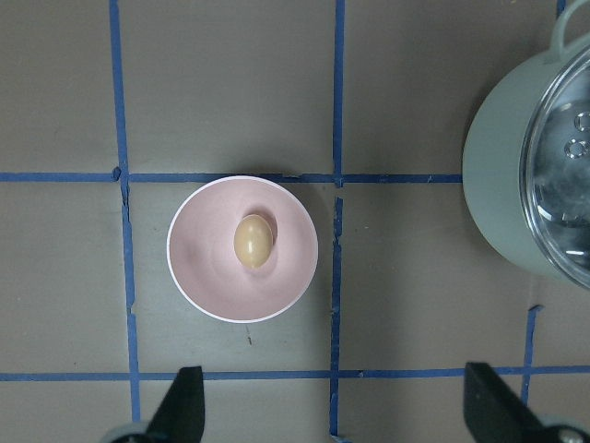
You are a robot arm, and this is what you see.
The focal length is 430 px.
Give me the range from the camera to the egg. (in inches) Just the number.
17.9
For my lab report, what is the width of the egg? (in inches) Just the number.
1.6
